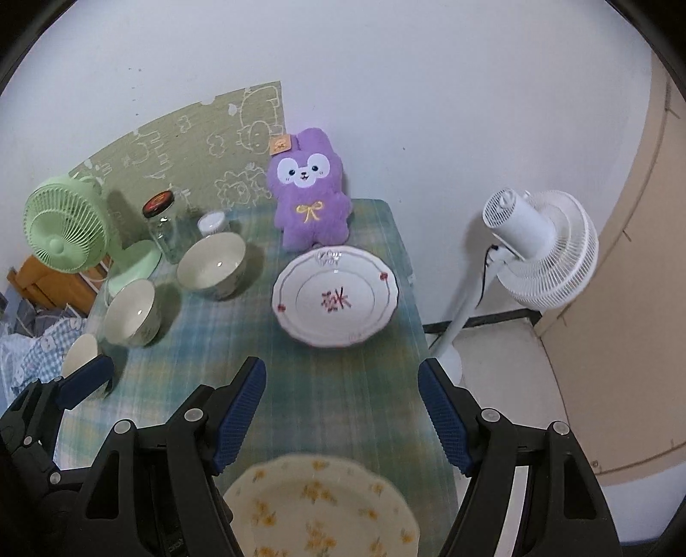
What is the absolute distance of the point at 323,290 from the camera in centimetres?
40.2

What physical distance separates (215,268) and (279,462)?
326mm

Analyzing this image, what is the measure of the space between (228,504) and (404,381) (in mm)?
257

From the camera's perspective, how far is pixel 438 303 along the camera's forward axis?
3.087 feet

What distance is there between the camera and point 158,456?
2.41 inches

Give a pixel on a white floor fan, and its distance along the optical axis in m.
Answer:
(540, 253), 0.438 m

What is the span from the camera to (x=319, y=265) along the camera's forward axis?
1.369ft

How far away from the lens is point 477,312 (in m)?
1.05

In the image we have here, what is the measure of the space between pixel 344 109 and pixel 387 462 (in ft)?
1.81

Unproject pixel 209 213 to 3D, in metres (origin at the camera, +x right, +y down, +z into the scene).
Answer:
(-0.255, -0.154, 0.448)

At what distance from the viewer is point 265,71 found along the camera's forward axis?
1.062ft

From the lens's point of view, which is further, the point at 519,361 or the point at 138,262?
the point at 519,361

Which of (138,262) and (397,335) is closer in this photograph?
(397,335)

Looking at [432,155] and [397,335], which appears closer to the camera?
[397,335]

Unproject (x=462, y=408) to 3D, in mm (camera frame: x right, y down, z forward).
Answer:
(41, 39, 77)

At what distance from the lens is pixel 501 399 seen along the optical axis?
36.16 inches

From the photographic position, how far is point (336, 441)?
0.27m

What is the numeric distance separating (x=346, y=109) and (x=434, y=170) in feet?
0.78
